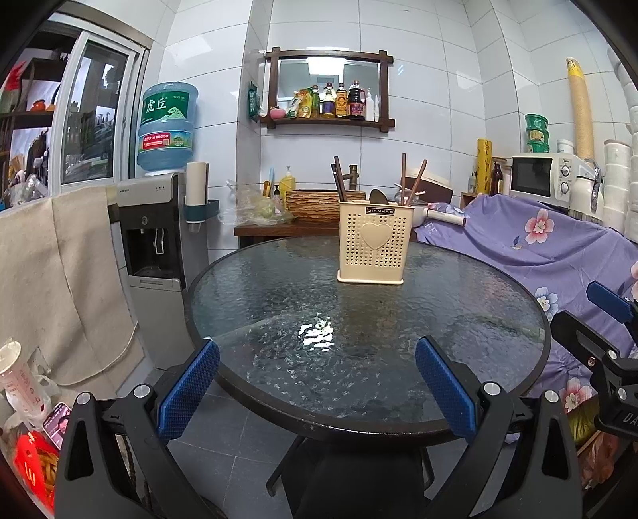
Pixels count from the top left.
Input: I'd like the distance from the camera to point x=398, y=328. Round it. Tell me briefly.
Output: Roughly 0.33 metres from the viewpoint.
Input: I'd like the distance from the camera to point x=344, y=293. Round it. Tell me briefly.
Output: Point x=344, y=293 sits about 0.44 metres away.
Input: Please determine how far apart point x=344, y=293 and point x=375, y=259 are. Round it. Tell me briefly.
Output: Looks like 0.09 metres.
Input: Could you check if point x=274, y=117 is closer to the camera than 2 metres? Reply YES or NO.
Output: YES
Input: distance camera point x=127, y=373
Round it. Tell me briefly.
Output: Looks like 0.80 metres.
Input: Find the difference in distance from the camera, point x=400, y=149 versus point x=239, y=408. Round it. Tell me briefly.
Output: The gap is 0.38 metres.
